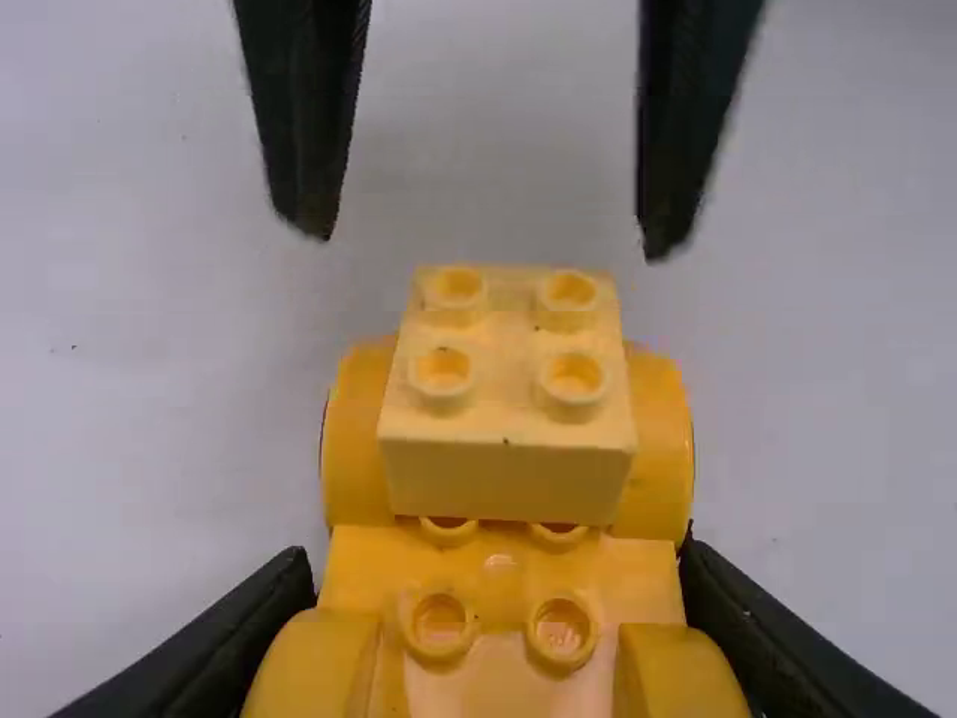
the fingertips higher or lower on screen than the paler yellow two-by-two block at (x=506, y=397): lower
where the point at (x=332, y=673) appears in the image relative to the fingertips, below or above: below
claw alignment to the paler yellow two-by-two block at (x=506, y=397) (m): 0.001 right, then 0.035 up
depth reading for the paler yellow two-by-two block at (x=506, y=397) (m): 0.076
